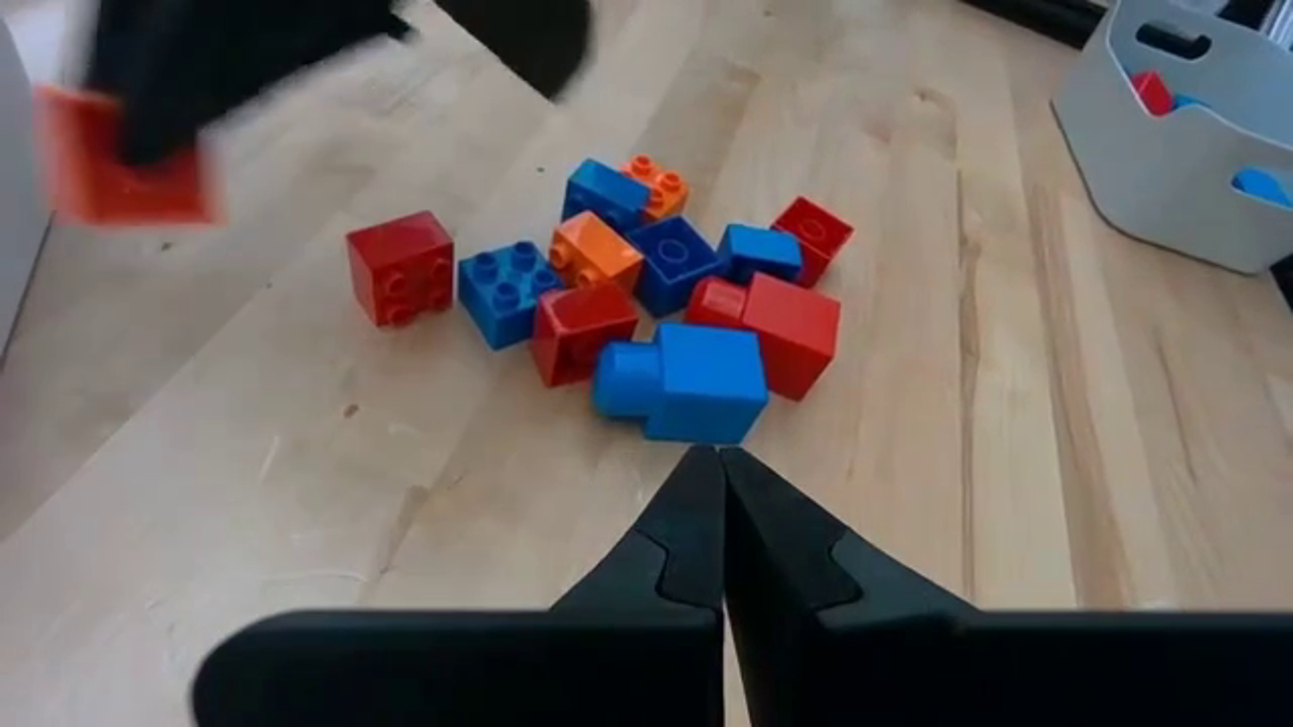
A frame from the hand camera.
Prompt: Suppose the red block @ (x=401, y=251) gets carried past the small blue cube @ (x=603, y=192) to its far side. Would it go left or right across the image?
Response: right

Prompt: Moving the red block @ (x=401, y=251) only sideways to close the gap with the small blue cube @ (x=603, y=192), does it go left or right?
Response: right

